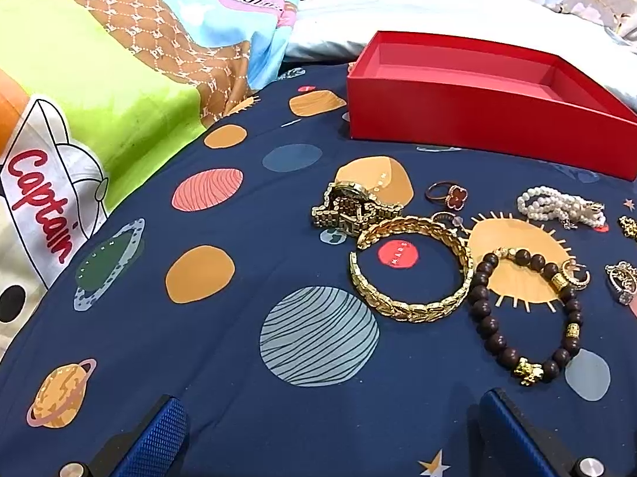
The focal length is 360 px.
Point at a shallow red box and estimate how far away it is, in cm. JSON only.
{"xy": [492, 115], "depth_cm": 20.6}
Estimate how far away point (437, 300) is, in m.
0.150
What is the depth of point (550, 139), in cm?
20.5
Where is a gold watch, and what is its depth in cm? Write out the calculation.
Position in the image: (349, 208)
Endpoints: (349, 236), (363, 186)
Apparent size = sqrt((363 - 349)^2 + (236 - 186)^2) = 52 px
True size ≈ 2.7 cm
Distance = focal length * true size / apparent size = 360 * 2.7 / 52 = 18.7 cm
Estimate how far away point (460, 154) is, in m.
0.224
